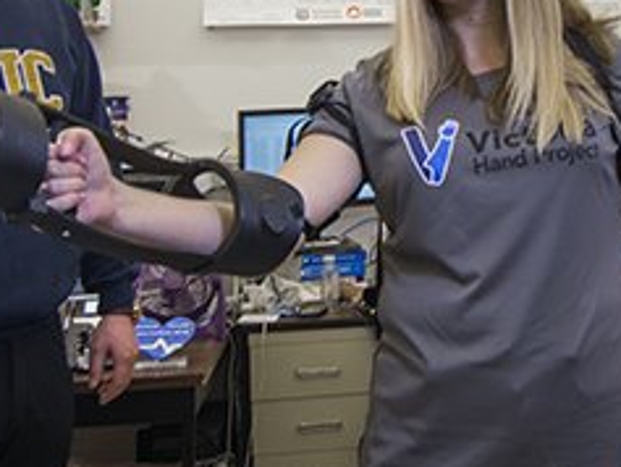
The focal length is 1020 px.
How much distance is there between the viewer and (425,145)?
1.09 metres

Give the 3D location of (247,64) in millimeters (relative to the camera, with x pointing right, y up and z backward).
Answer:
(-194, 587, -3636)

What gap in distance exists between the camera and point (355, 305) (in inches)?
122

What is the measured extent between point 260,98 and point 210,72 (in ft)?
0.63

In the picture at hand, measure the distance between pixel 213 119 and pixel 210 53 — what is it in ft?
0.74

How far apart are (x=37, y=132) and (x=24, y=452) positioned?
38.0 inches

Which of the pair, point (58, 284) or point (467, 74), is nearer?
point (467, 74)

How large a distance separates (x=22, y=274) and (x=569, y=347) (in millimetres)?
786

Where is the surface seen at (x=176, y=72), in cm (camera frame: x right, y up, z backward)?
(-43, 56, -366)

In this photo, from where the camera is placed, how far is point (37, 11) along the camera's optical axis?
63.6 inches

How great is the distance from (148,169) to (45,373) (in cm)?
82

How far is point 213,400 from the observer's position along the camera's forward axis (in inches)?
129

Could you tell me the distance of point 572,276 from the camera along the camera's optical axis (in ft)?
3.46

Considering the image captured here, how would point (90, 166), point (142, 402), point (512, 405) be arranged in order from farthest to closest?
point (142, 402) → point (512, 405) → point (90, 166)

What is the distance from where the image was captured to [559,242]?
105cm

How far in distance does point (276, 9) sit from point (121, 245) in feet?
9.78

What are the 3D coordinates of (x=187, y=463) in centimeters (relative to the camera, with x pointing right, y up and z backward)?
(-26, -52, -241)

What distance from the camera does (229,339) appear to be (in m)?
3.00

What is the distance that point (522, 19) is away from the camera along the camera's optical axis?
1.08m

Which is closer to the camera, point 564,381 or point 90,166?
point 90,166

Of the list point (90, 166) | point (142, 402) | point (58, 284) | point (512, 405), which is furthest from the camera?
point (142, 402)

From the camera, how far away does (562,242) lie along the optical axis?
1.05 m

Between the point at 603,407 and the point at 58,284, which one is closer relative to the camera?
the point at 603,407
